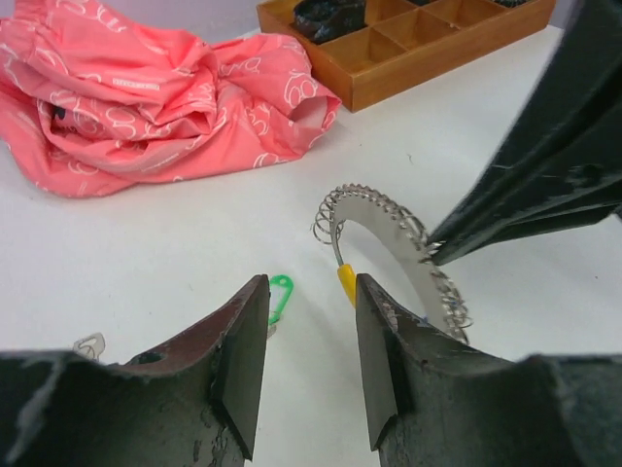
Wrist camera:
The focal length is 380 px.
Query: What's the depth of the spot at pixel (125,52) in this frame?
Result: 15.2 inches.
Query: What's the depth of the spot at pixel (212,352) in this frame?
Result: 3.0 inches.
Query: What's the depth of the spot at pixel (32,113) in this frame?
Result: 16.2 inches.
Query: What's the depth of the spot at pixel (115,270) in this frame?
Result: 13.6 inches.
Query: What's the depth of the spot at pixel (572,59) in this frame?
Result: 4.5 inches.
